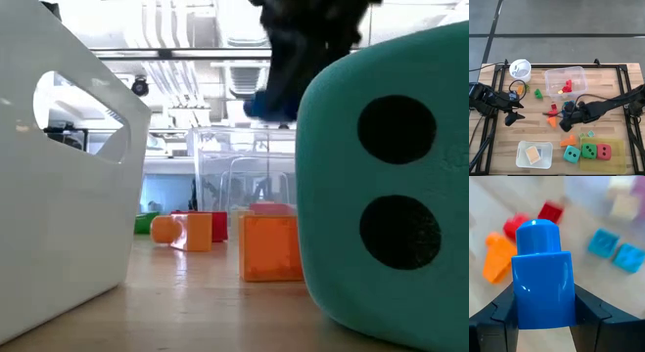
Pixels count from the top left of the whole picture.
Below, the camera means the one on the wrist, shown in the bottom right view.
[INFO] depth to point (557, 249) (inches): 3.5
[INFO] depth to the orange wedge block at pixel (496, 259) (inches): 8.6
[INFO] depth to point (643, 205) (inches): 10.7
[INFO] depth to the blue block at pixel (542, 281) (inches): 3.2
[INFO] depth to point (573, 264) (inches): 9.9
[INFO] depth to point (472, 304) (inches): 9.2
